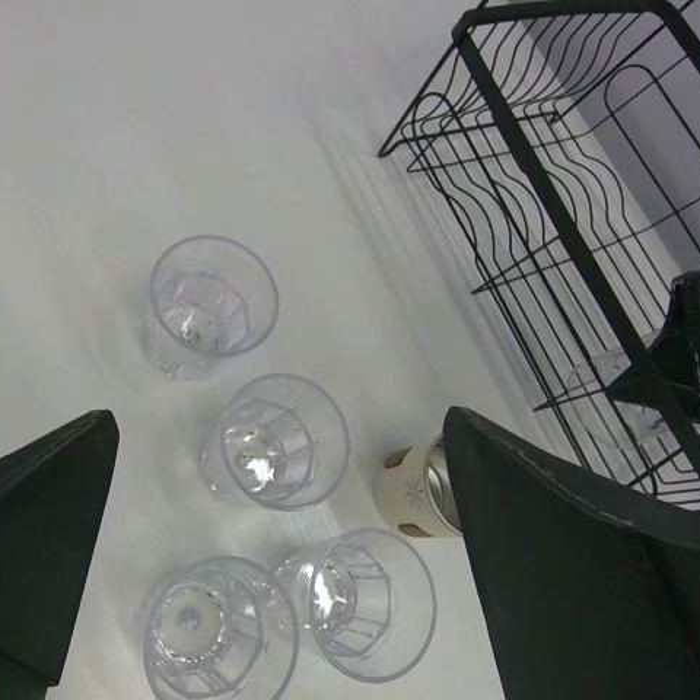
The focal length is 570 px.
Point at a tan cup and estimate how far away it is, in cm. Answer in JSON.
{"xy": [414, 496], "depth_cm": 38.9}
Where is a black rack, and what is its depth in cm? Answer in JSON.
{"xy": [537, 83], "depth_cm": 69.2}
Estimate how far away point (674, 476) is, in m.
0.560
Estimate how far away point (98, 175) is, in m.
0.457
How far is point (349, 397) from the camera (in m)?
0.467
